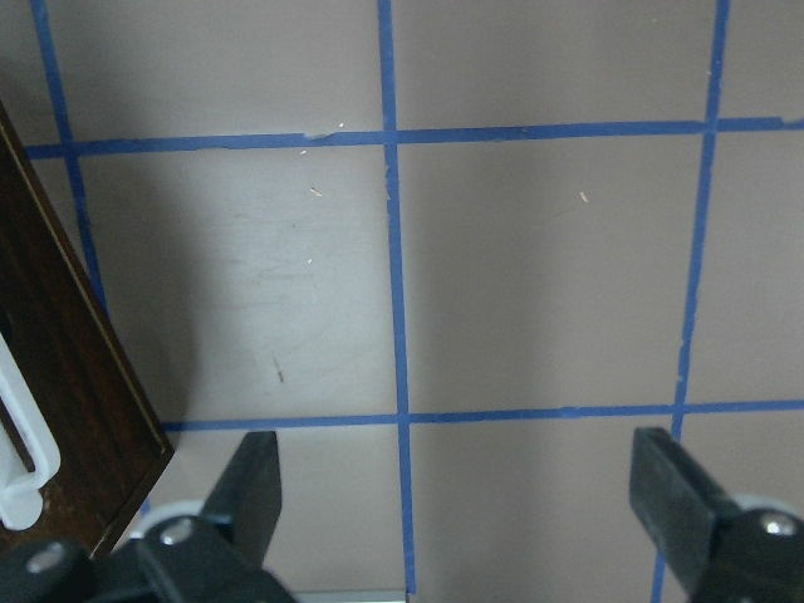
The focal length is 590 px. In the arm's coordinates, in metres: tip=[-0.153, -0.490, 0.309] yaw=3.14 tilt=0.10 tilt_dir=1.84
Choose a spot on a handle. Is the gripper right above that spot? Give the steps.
Handle: pixel (20, 499)
Where the gripper would land: (425, 232)
Offset right in the image ≈ -0.237 m
Offset up in the image ≈ -0.118 m
Image right, in the arm's axes = (cos(yaw), sin(yaw)) = (cos(3.14), sin(3.14)) = (-1.000, 0.002)
Image up, in the arm's axes = (-sin(yaw), cos(yaw)) = (-0.002, -1.000)
Move = offset right × image right + offset up × image up = -0.237 × (-1.000, 0.002) + (-0.118) × (-0.002, -1.000) = (0.237, 0.118) m
Target = tip + move = (-0.153, -0.490) + (0.237, 0.118) = (0.084, -0.372) m
Distance to move = √(0.237² + 0.118²) = 0.265 m
Lined up (within 0.02 m)? 0.265 ≥ 0.02, so no
